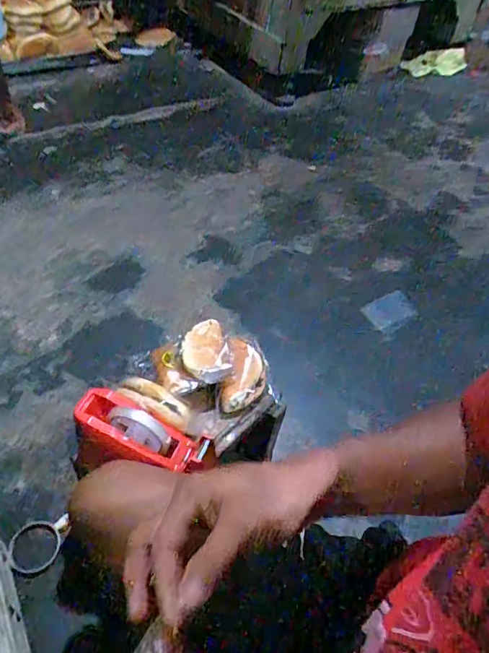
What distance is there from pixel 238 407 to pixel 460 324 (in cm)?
38.7

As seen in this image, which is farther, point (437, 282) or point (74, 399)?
point (74, 399)

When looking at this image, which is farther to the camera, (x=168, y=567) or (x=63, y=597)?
(x=63, y=597)

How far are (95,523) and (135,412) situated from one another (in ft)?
1.05

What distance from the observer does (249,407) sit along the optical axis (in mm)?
779

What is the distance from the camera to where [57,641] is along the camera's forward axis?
0.74 m

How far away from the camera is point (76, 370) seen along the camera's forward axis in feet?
3.74

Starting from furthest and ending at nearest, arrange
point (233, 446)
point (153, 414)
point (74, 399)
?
1. point (74, 399)
2. point (233, 446)
3. point (153, 414)

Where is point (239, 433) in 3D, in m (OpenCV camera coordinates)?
(-0.009, 0.170, 0.765)

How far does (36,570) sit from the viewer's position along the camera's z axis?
0.79m

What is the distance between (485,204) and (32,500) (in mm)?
888

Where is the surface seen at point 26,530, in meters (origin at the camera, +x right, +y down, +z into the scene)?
(-0.381, 0.356, 0.840)

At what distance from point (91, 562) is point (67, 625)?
0.10 meters

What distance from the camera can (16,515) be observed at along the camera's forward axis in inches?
33.71

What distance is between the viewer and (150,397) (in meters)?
0.70

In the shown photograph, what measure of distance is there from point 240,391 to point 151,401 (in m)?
0.15

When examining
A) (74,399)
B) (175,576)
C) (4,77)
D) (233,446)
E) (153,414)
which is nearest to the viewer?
(175,576)

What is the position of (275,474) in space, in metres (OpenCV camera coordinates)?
(0.021, 0.102, 0.331)

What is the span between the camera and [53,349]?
1.17m

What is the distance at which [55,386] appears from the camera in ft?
3.45

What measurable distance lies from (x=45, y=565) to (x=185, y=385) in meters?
0.39

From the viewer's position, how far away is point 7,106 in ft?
6.14

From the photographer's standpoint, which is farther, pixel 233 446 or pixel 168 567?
pixel 233 446
